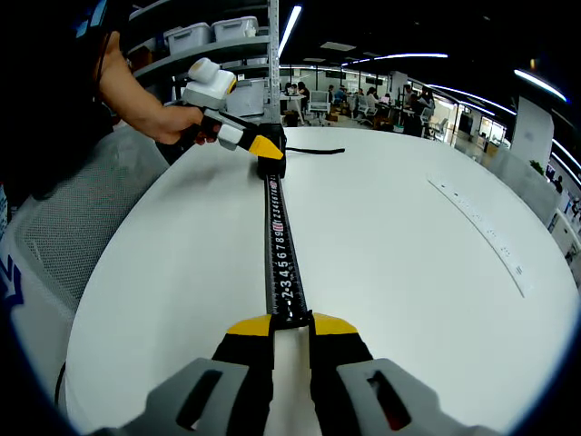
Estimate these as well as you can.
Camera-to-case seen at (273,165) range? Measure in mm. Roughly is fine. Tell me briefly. Around 288 millimetres.
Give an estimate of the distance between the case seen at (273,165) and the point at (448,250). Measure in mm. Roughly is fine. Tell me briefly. Straight line: 275 millimetres.
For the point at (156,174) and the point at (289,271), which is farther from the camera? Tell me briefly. The point at (156,174) sits farther back.
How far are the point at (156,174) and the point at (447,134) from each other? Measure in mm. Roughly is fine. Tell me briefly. approx 6203 millimetres
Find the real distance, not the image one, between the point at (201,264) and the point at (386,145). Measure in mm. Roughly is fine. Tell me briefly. Approximately 559 millimetres.
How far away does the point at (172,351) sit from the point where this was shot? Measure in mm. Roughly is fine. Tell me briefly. It's 103 millimetres away.
